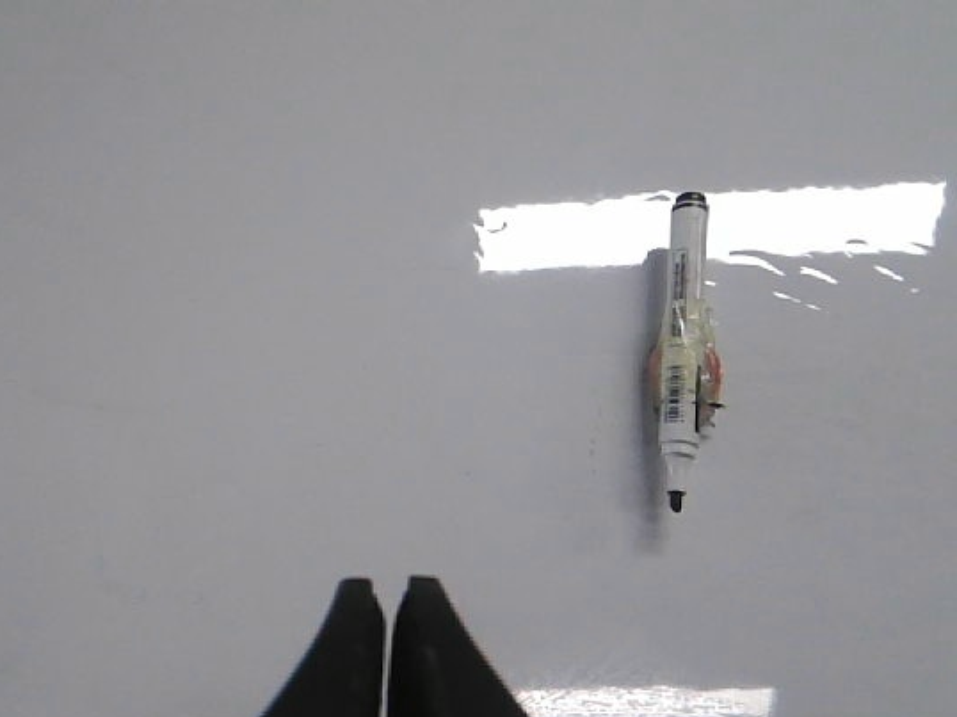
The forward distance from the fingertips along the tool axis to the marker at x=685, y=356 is 23 centimeters.
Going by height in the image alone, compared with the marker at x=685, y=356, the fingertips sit lower.
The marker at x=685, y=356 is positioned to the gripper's right.
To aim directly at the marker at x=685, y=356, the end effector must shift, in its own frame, down.
